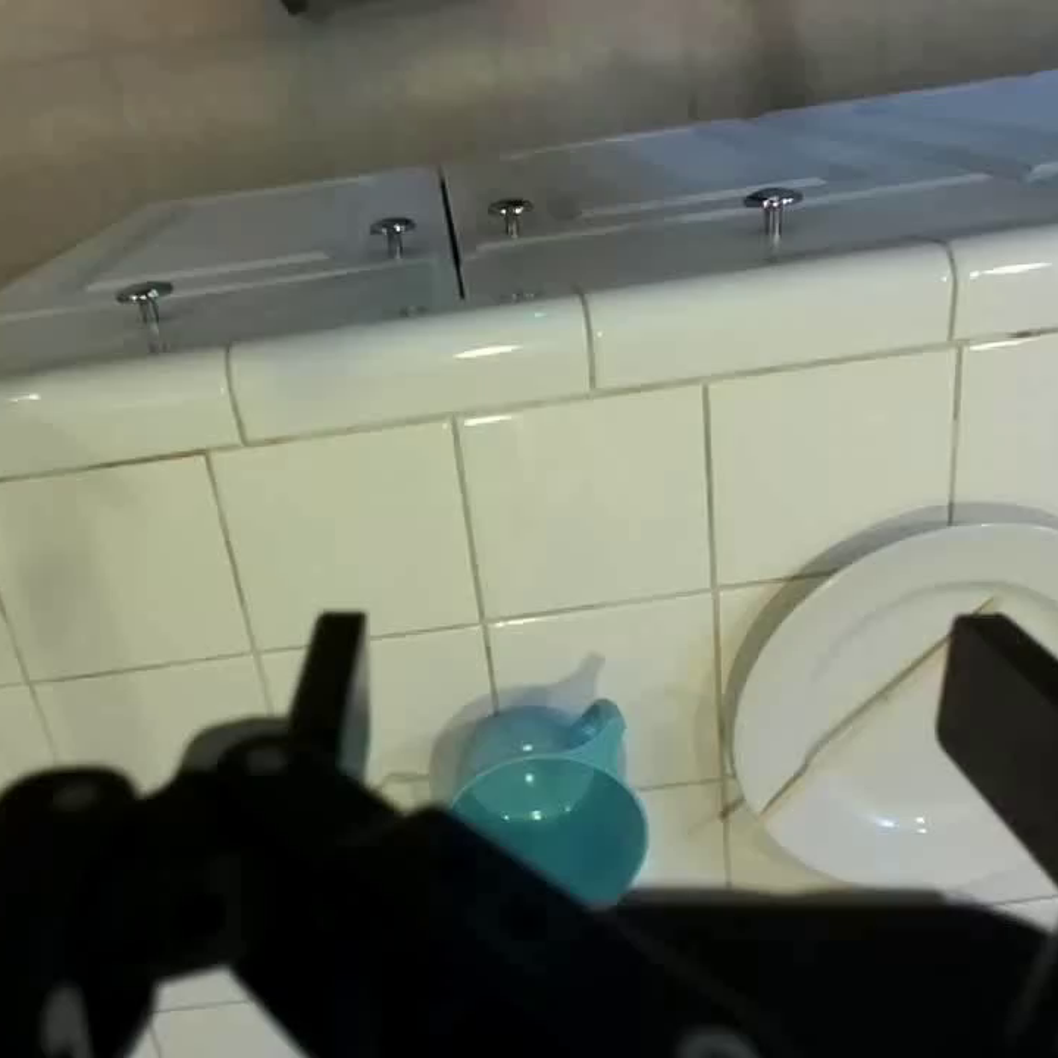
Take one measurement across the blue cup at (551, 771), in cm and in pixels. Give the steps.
Actual size ≈ 9.5 cm
Edge pixels: (479, 722), (646, 835)
Size in pixels = √((646 - 479)² + (835 - 722)²) = 202 px
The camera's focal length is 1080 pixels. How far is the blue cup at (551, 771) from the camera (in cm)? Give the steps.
Depth = focal length · actual size / size in pixels = 1080 · 9.5 / 202 = 50.8 cm
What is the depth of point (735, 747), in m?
0.52
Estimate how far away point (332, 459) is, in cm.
48.5
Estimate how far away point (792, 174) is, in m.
0.73
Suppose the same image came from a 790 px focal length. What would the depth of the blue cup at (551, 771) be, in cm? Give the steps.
Depth = focal length · actual size / size in pixels = 790 · 9.5 / 202 = 37.2 cm
